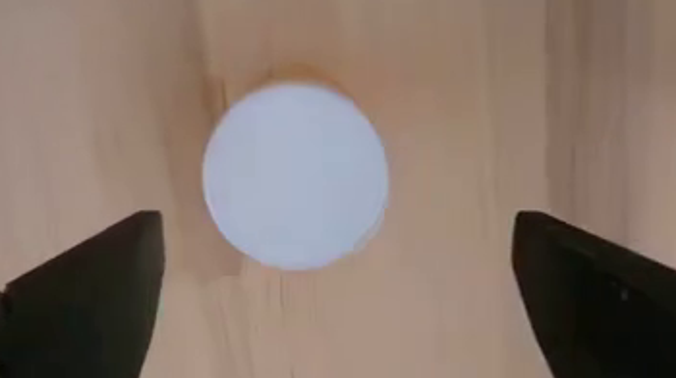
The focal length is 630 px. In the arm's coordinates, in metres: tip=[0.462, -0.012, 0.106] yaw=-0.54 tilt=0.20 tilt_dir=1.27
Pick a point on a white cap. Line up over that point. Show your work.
White cap: at (294, 168)
Spot straight below the gripper: (340, 177)
Offset right in the image ≈ -0.010 m
Offset up in the image ≈ 0.002 m
Image right, in the arm's axes = (cos(yaw), sin(yaw)) = (cos(-0.54), sin(-0.54)) = (0.858, -0.514)
Image up, in the arm's axes = (-sin(yaw), cos(yaw)) = (0.514, 0.858)
Move = offset right × image right + offset up × image up = -0.010 × (0.858, -0.514) + 0.002 × (0.514, 0.858) = (-0.008, 0.007) m
Goal = tip + move = (0.462, -0.012) + (-0.008, 0.007) = (0.454, -0.005) m
Distance to move = √((-0.008)² + 0.007²) = 0.011 m
Lined up to begin with (within 0.02 m)? 0.011 < 0.02, so yes
